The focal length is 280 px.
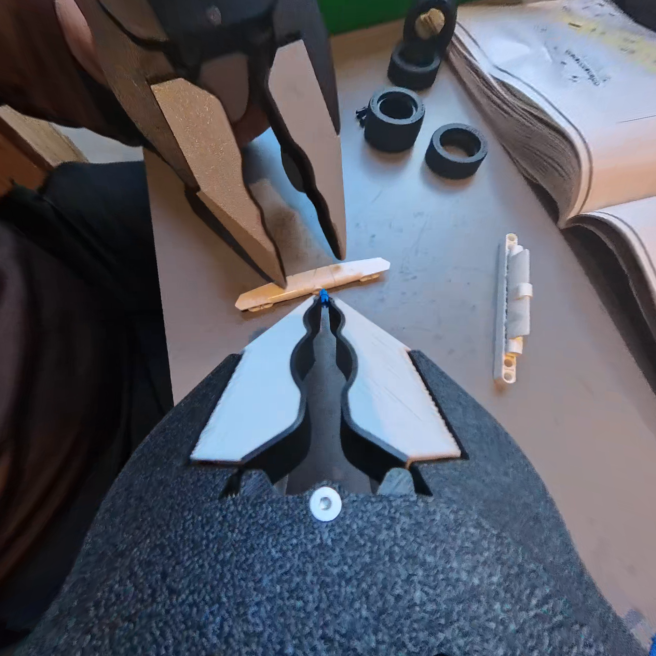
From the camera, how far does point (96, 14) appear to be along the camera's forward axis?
10.3 cm

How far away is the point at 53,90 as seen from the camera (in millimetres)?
167

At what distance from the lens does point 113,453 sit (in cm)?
22.3

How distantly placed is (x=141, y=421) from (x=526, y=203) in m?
0.35

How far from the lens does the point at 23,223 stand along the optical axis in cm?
28.0

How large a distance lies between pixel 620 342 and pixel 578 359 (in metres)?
0.03

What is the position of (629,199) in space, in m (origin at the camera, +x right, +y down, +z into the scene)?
(0.210, -0.089, 0.191)

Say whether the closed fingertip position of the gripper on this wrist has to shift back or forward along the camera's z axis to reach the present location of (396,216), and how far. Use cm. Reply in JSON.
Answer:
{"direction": "forward", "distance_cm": 4.7}

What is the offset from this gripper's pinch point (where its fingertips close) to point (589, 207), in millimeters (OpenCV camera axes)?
(179, -68, 35)

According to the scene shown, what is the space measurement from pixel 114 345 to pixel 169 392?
0.07m

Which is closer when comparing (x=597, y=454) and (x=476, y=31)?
(x=597, y=454)

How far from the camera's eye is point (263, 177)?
0.21 m

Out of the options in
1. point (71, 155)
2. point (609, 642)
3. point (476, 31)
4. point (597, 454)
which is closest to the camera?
point (609, 642)

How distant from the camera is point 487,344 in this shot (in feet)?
0.55

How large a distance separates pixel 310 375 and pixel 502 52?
308 millimetres

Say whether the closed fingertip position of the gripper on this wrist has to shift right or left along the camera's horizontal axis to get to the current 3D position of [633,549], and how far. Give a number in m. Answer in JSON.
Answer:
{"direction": "right", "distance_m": 0.151}

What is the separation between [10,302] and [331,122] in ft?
0.78

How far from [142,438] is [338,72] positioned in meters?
0.36

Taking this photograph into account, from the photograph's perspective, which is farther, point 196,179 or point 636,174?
point 636,174

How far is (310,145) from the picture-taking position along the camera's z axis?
0.457 ft

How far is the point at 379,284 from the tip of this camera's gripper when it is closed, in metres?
0.05

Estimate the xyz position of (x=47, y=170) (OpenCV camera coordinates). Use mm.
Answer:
(-636, -357, 624)

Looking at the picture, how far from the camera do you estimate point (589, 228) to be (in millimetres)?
199

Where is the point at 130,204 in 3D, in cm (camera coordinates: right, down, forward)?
(-22.1, -13.8, 30.9)

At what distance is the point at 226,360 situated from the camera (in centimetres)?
9.2

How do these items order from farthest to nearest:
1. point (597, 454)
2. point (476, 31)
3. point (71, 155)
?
point (71, 155) > point (476, 31) > point (597, 454)

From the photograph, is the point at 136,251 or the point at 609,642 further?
the point at 136,251
